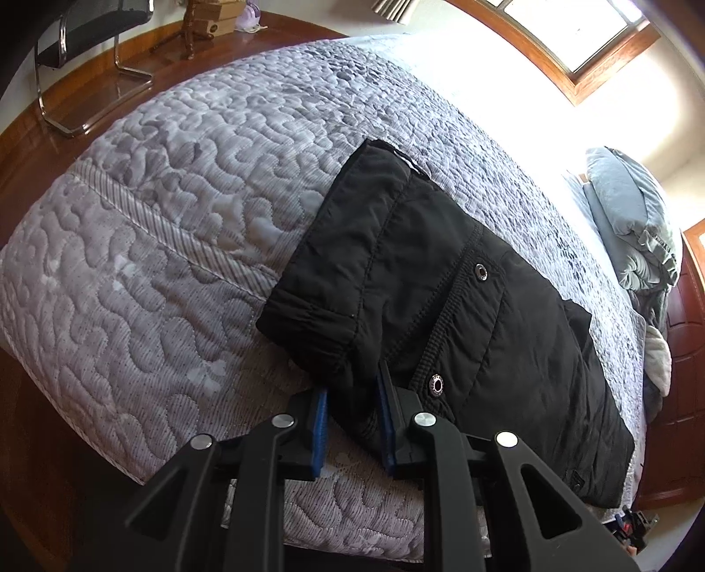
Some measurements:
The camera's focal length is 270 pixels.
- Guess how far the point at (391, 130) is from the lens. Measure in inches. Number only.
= 11.0
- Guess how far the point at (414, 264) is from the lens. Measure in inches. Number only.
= 5.8
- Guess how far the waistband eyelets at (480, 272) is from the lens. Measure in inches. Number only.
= 6.4
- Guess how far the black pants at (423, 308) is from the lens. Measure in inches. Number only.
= 5.6
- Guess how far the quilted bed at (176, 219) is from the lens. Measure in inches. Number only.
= 5.8
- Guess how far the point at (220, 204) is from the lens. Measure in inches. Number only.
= 6.2
